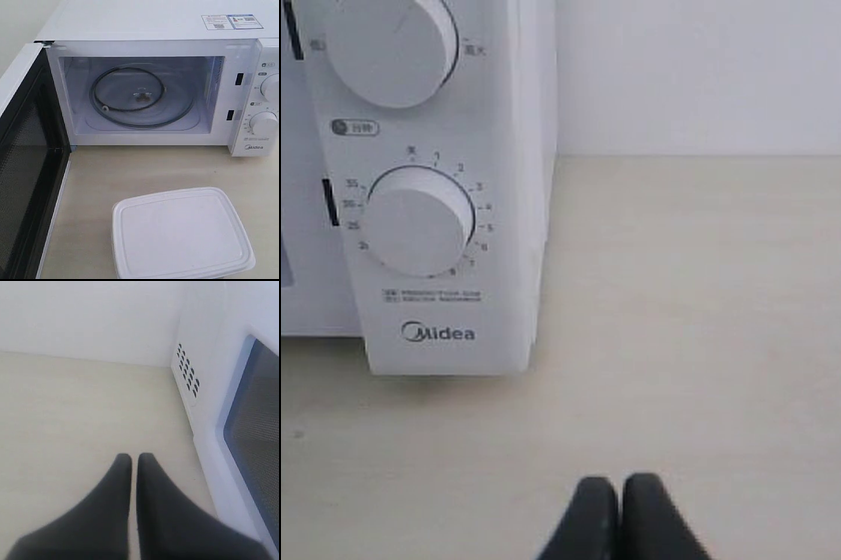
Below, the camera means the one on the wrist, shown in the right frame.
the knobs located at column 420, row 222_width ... 4 cm
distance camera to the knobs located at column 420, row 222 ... 32 cm
